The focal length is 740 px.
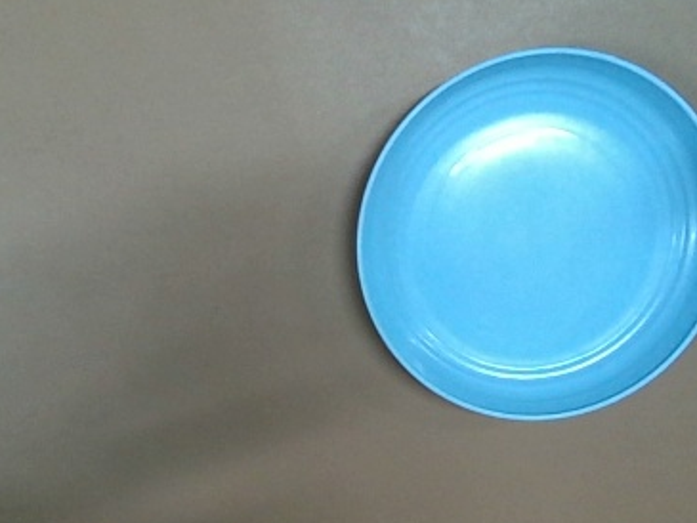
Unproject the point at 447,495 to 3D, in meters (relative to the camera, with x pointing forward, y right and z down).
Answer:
(0.442, 0.060, 0.142)

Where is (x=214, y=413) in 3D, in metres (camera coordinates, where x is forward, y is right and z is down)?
(0.431, -0.079, 0.090)

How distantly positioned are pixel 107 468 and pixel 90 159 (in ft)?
0.60

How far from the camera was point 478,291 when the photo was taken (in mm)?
415

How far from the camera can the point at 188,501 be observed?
44.1cm

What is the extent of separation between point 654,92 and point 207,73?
0.758ft

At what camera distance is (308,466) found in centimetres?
43.8

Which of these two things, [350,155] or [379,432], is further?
[379,432]

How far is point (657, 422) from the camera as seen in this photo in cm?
43.6

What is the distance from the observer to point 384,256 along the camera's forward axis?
403mm

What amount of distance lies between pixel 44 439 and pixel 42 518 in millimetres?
53

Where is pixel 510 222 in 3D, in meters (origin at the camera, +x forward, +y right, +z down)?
(0.409, 0.089, -0.021)

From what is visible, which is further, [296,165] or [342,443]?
[342,443]

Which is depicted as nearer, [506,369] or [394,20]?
[394,20]

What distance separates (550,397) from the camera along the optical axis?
415 mm

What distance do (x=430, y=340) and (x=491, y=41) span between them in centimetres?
16.4

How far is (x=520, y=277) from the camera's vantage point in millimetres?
414

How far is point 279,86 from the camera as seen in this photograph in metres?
0.40

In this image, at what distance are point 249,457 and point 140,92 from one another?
0.713ft

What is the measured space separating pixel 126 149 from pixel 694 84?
1.008 ft

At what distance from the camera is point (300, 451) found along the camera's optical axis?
43.6 centimetres
